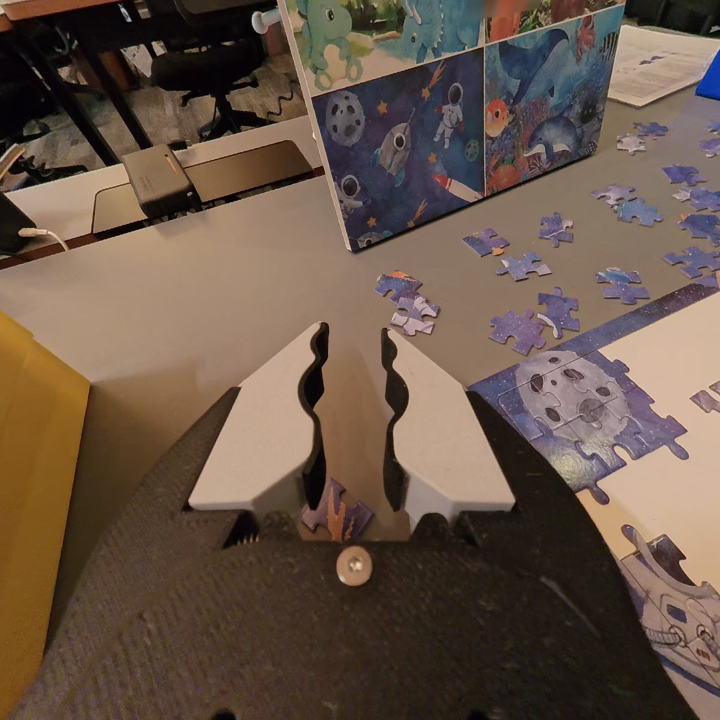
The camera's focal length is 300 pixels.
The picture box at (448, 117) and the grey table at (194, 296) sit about 10.3 inches from each other.
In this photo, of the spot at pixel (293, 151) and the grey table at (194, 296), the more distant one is the spot at pixel (293, 151).
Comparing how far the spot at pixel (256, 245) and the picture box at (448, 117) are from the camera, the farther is the spot at pixel (256, 245).
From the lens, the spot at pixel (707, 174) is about 11.7 inches away.
